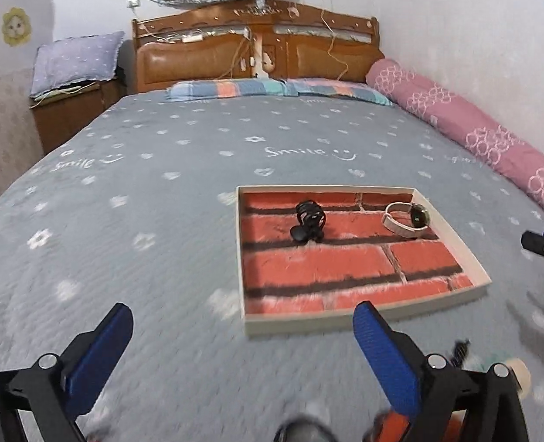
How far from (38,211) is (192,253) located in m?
0.367

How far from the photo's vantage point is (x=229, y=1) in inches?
53.40

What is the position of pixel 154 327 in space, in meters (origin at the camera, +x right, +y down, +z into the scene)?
(-0.116, 0.108, 0.238)

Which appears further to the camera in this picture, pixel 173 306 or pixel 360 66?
pixel 360 66

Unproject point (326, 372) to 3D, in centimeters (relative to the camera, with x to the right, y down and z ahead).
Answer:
(5.4, 13.8, 21.7)

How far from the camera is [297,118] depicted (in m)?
0.935

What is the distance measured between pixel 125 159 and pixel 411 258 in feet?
2.112

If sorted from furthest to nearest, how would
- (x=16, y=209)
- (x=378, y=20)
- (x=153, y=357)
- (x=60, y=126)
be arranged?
(x=378, y=20) > (x=60, y=126) > (x=16, y=209) > (x=153, y=357)

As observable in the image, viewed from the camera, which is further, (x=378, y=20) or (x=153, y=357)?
(x=378, y=20)

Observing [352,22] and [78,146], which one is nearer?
[78,146]

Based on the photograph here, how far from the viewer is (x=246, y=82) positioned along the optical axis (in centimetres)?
134.6

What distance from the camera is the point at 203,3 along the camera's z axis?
133.5 centimetres

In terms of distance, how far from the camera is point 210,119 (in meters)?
0.905

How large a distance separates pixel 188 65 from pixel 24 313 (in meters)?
1.698

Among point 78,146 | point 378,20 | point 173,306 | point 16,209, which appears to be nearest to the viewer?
point 173,306

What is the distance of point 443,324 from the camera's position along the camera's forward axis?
0.257 meters

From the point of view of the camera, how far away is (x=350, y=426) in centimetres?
17.2

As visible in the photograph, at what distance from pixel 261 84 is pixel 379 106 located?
0.652 meters

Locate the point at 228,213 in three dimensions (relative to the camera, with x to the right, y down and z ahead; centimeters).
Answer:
(-6.7, -1.2, 41.4)

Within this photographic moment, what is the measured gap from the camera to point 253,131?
0.774 meters

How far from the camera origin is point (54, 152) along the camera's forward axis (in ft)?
2.141

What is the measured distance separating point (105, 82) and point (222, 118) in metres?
1.029

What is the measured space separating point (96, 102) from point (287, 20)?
1385mm
